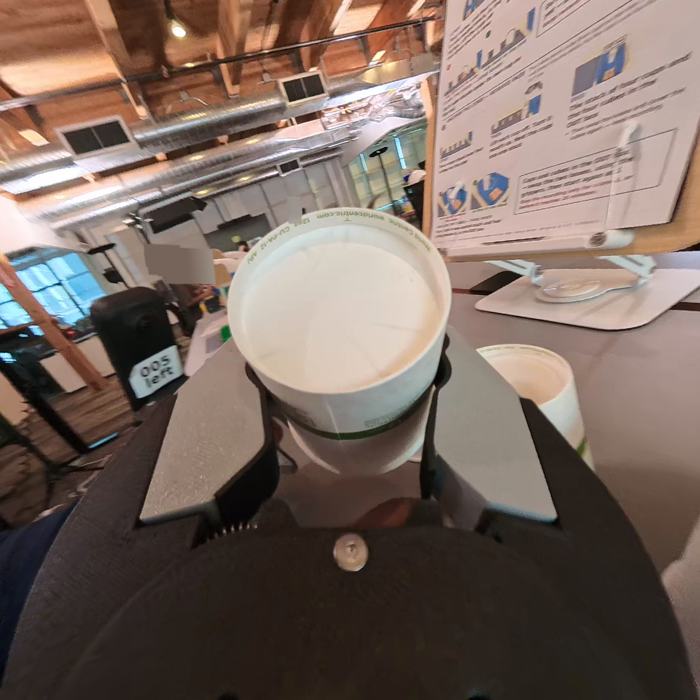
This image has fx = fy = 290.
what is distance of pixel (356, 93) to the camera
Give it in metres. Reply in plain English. The camera is separated from pixel (356, 93) by 4.587 metres.
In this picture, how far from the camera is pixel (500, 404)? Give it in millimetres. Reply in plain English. The depth of pixel (500, 404) is 86 millimetres.
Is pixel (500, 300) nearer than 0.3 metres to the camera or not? No.
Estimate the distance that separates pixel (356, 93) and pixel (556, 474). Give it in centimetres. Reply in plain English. Pixel (556, 474) lies at a distance from pixel (356, 93) of about 605.9 centimetres.
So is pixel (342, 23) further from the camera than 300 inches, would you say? No.
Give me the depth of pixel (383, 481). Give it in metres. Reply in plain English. Pixel (383, 481) has a depth from the camera of 0.255 metres.
